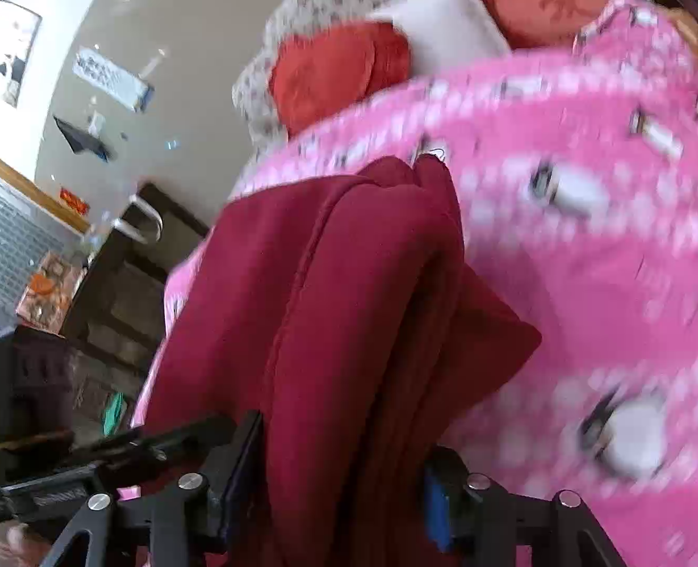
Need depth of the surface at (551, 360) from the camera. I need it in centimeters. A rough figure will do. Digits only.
12
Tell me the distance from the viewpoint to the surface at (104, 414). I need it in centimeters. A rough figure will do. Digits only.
150
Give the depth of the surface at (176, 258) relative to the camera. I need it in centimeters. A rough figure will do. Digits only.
210
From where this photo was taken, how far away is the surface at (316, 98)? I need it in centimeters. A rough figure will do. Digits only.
64
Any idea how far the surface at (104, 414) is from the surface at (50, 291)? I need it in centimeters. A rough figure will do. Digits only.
87
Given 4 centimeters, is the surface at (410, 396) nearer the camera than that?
No
